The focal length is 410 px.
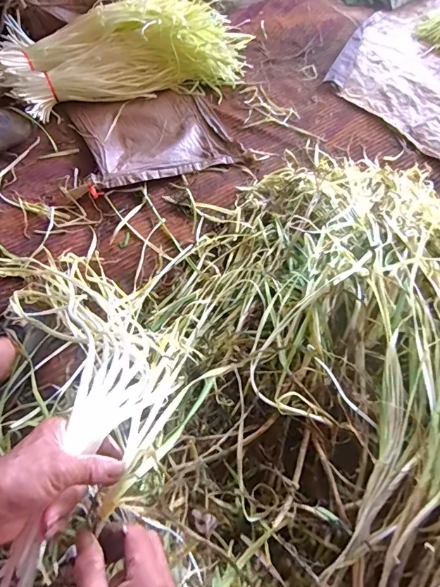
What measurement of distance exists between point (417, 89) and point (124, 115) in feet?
2.610

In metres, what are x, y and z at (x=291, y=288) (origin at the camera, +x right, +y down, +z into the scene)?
(0.109, -0.013, 0.669)

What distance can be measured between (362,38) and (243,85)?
0.441m

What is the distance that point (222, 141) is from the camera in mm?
938

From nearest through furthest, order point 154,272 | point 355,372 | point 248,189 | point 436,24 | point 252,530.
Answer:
point 252,530
point 355,372
point 154,272
point 248,189
point 436,24

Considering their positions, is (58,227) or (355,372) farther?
(58,227)

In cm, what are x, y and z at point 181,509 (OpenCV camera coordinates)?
(-5.0, 25.5, 55.0)

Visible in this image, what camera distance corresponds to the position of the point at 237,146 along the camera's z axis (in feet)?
3.048

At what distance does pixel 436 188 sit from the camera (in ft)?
3.145

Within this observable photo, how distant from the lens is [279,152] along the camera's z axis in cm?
96.6

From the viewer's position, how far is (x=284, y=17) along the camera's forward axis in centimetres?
117.5

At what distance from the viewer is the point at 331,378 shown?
618mm

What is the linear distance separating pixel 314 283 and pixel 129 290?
1.061 feet

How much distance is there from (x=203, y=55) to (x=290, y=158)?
1.081ft

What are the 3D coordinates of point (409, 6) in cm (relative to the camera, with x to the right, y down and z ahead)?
(65.2, -99.0, 133.6)

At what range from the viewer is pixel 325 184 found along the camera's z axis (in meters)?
0.856

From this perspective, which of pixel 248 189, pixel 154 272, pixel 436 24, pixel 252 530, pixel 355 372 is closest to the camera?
pixel 252 530

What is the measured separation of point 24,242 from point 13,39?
0.543 m

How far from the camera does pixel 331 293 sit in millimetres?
660

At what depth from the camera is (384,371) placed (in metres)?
0.621

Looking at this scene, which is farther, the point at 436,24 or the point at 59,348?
the point at 436,24

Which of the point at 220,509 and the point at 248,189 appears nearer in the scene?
the point at 220,509

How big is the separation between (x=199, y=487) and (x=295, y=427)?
15.2 cm
